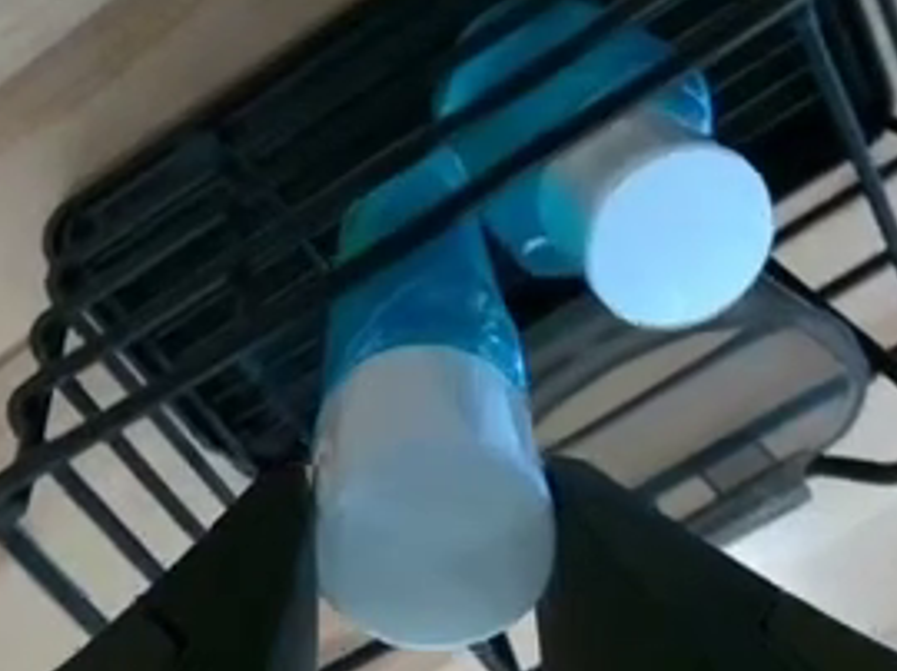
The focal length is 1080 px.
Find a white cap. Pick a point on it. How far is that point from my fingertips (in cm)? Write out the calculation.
Where the fingertips would meet: at (443, 521), depth ≈ 10.9 cm
White cap: at (682, 207), depth ≈ 13.7 cm
Forward = object depth - fingertip depth = 13.7 - 10.9 = 2.8 cm
Right of the fingertips ≈ 3.3 cm
Down from the fingertips ≈ -3.5 cm
Distance = √(forward² + right² + down²) = √(2.8² + 3.3² + (-3.5)²) = 5.6 cm
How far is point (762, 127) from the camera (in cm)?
22.5
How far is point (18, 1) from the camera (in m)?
0.199
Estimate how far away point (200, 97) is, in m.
0.211
